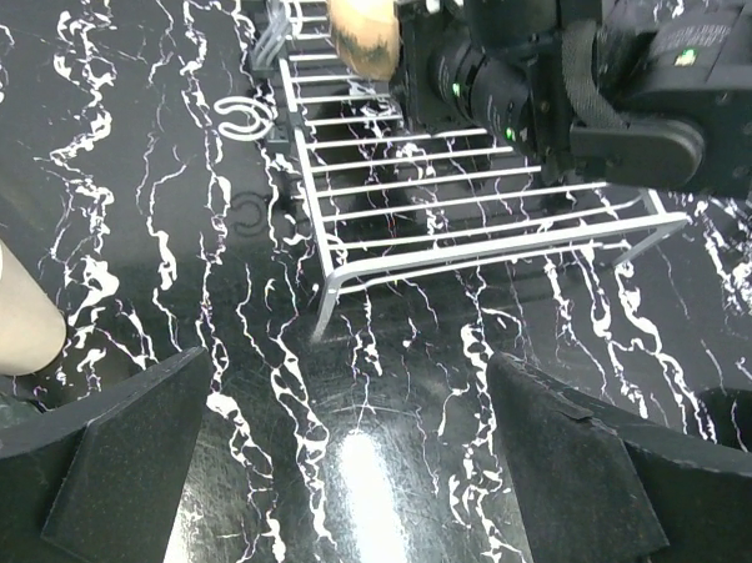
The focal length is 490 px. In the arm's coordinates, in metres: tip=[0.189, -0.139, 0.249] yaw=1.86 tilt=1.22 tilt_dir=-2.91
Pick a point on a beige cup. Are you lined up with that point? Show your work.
Beige cup: at (9, 330)
Spot straight below the gripper: (300, 435)
Error right in the picture ≈ -0.179 m
Error up in the picture ≈ 0.048 m
Picture right, in the arm's axes = (cos(yaw), sin(yaw)) = (cos(1.86), sin(1.86)) = (-0.285, 0.958)
Picture up, in the arm's axes = (-sin(yaw), cos(yaw)) = (-0.958, -0.285)
Move = error right × picture right + error up × picture up = -0.179 × (-0.285, 0.958) + 0.048 × (-0.958, -0.285) = (0.005, -0.185) m
Goal = tip + move = (0.189, -0.139) + (0.005, -0.185) = (0.194, -0.324) m
Length of the move = √(0.005² + (-0.185)²) = 0.185 m
Lined up (within 0.02 m)? 0.185 ≥ 0.02, so no
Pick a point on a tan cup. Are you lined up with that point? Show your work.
Tan cup: at (365, 25)
Spot straight below the gripper: (300, 435)
Error right in the picture ≈ 0.031 m
Error up in the picture ≈ 0.304 m
Picture right, in the arm's axes = (cos(yaw), sin(yaw)) = (cos(1.86), sin(1.86)) = (-0.285, 0.958)
Picture up, in the arm's axes = (-sin(yaw), cos(yaw)) = (-0.958, -0.285)
Move = error right × picture right + error up × picture up = 0.031 × (-0.285, 0.958) + 0.304 × (-0.958, -0.285) = (-0.300, -0.057) m
Goal = tip + move = (0.189, -0.139) + (-0.300, -0.057) = (-0.111, -0.196) m
Length of the move = √((-0.300)² + (-0.057)²) = 0.305 m
Lined up (within 0.02 m)? 0.305 ≥ 0.02, so no
